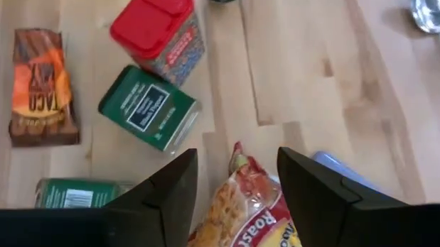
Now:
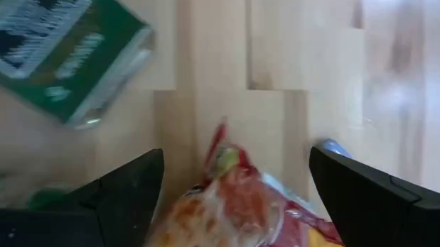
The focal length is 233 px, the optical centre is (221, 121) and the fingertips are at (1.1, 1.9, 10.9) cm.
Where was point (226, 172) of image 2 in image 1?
[240, 167]
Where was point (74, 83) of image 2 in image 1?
[163, 131]
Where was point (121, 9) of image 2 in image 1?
[183, 94]
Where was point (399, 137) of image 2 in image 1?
[386, 147]
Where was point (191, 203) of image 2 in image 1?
[223, 185]
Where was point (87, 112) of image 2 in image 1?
[171, 146]
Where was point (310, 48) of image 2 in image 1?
[296, 95]
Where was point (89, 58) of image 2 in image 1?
[169, 119]
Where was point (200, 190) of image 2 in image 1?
[227, 178]
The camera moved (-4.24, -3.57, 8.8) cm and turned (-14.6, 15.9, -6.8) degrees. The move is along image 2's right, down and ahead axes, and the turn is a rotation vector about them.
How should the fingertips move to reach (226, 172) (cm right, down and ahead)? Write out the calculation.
Match in image 1: (240, 167)
Lens distortion: small
Without the rotation = (240, 167) rotated by (14.6, -15.9, 6.8) degrees = (173, 105)
Parallax in y = 105 − 172 = -67 px
Pixels from centre = 105 − 121 = -16 px
Depth = (focal length × move down − pixels from centre × move ahead) / parallax = (233 × (-3.57) − (-16) × 8.8) / (-67) = (-831.81 − (-140.8)) / (-67) = -691.01 / (-67) = 10.3 cm
Right of the camera = (x − centre x) × depth / focal length = (226 − 221) × 10.3 / 233 = 0.2 cm
Down from the camera = (y − centre y) × depth / focal length = (172 − 121) × 10.3 / 233 = 2.3 cm
From the fingertips = (right, down, depth) − fingertips = (0.2, 2.3, 10.3) − (1.1, 1.9, 10.9) = (-0.9, 0.4, -0.6) cm
If I closed now, would that point be between the fingertips? yes
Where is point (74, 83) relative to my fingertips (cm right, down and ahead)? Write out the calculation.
Match in image 1: (163, 131)
Lens distortion: small
Without the rotation = (163, 131) rotated by (14.6, -15.9, 6.8) degrees = (87, 56)
Parallax in y = 56 − 83 = -27 px
Pixels from centre = 56 − 121 = -65 px
Depth = (focal length × move down − pixels from centre × move ahead) / parallax = (233 × (-3.57) − (-65) × 8.8) / (-27) = (-831.81 − (-572)) / (-27) = -259.81 / (-27) = 9.6 cm
Right of the camera = (x − centre x) × depth / focal length = (74 − 221) × 9.6 / 233 = -6.1 cm
Down from the camera = (y − centre y) × depth / focal length = (83 − 121) × 9.6 / 233 = -1.6 cm
From the fingertips = (right, down, depth) − fingertips = (-6.1, -1.6, 9.6) − (1.1, 1.9, 10.9) = (-7.2, -3.5, -1.3) cm
If I closed now, would that point be between the fingertips? no
